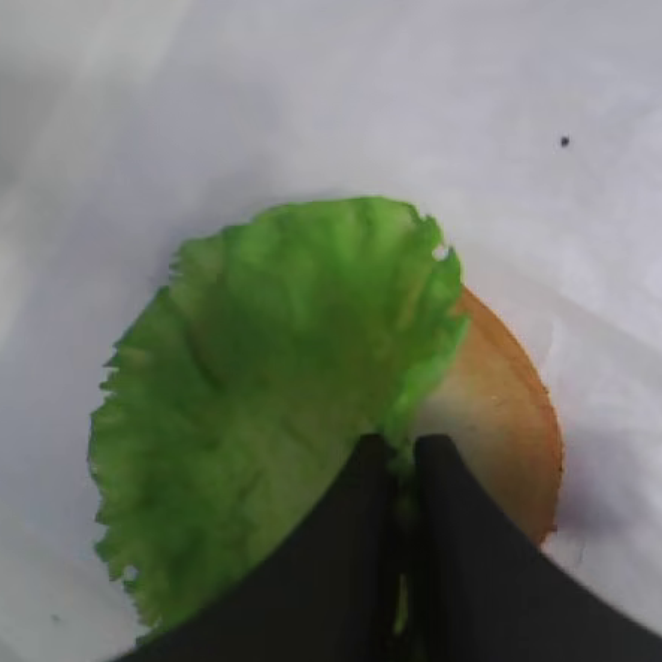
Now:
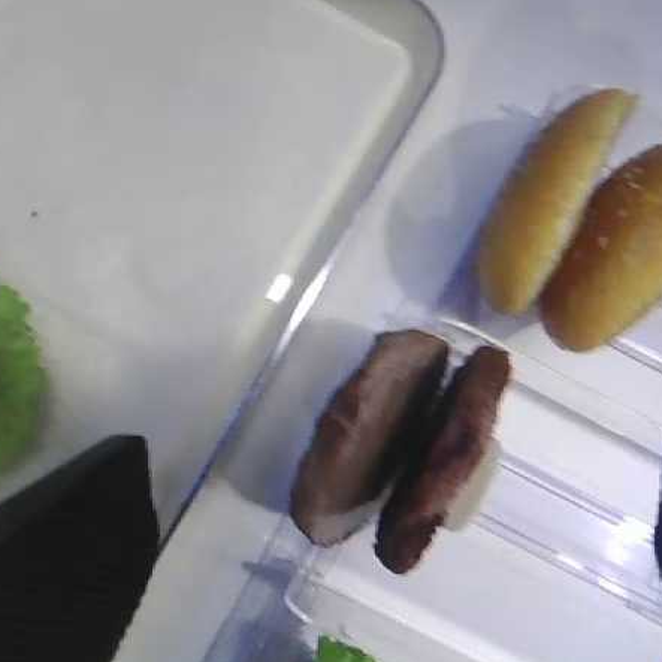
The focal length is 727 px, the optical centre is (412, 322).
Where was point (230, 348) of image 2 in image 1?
out of view
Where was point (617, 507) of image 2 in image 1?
out of view
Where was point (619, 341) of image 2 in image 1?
out of view
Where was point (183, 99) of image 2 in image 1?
out of view
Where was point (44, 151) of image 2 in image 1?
[597, 10]
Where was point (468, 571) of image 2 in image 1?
out of view
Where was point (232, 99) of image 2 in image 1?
out of view
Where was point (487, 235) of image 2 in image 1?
out of view
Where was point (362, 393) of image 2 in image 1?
out of view
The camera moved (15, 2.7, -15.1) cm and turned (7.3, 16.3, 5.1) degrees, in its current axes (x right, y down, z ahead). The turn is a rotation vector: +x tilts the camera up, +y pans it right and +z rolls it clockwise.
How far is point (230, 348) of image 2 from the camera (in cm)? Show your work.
In image 1: out of view, so can't triangulate
Depth by eye ≈ 32.3 cm
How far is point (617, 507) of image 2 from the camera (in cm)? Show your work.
In image 1: out of view, so can't triangulate
Depth by eye ≈ 33.2 cm
